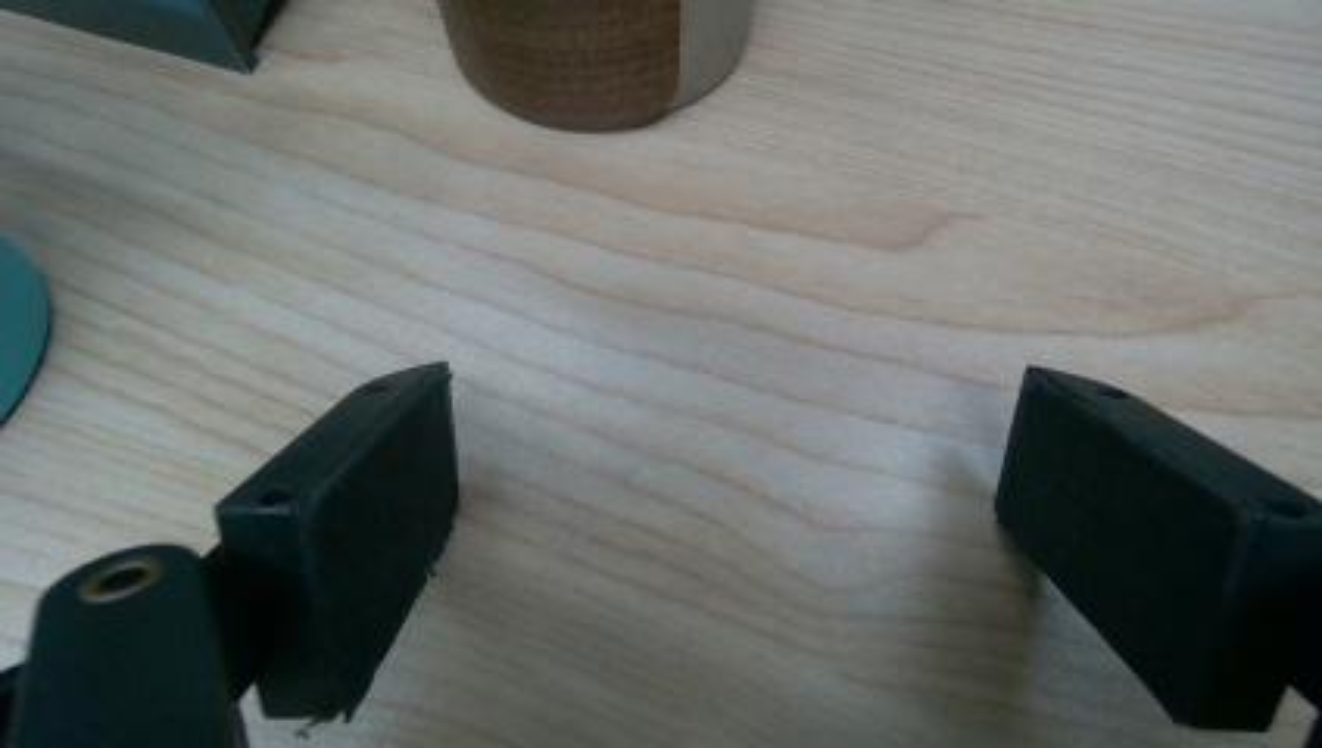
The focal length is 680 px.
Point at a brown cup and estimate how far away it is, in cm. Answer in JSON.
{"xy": [597, 51], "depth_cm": 11.8}
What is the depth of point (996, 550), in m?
0.098
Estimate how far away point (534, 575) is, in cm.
9.7
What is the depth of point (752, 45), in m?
0.148
